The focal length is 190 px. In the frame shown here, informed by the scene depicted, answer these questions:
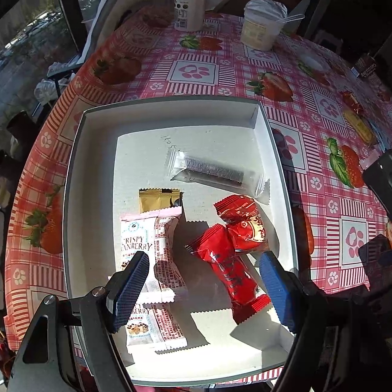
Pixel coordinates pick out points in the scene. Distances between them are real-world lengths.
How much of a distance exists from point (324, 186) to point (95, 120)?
30.0 centimetres

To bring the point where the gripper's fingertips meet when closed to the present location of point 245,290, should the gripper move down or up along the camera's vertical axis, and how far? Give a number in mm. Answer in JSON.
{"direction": "down", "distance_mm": 42}

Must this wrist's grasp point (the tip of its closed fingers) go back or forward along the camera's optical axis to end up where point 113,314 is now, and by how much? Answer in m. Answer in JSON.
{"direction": "back", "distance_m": 0.068}

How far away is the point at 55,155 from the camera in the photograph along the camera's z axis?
16.9cm

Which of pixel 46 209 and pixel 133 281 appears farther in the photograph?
pixel 46 209

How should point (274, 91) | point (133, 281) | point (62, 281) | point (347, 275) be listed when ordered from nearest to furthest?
point (133, 281) → point (62, 281) → point (347, 275) → point (274, 91)

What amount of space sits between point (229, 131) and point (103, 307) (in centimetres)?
21.0

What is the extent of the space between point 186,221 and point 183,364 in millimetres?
158

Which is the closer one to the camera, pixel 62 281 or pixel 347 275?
pixel 62 281

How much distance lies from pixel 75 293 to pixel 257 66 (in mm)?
425

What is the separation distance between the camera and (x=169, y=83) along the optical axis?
0.236 m

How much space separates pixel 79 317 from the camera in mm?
58

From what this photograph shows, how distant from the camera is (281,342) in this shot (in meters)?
0.145

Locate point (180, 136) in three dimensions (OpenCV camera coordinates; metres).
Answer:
(-0.017, -0.068, 0.205)

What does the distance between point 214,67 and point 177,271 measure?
0.304m

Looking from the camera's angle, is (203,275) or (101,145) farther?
(101,145)

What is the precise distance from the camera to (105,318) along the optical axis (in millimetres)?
58

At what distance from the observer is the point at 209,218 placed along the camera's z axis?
182mm

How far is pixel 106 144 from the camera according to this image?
0.198 metres

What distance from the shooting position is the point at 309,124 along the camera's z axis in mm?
235

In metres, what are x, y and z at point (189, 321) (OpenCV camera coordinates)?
(-0.007, 0.122, 0.152)

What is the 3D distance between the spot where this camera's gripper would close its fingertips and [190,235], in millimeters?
49

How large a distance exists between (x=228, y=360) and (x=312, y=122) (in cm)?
34.6

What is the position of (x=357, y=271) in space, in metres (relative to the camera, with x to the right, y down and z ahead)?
(0.230, 0.105, 0.174)

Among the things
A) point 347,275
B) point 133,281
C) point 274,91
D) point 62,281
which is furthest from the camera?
point 274,91

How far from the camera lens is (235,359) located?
139 millimetres

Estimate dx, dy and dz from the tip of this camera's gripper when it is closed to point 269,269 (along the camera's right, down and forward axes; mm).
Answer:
(35, -1, -37)
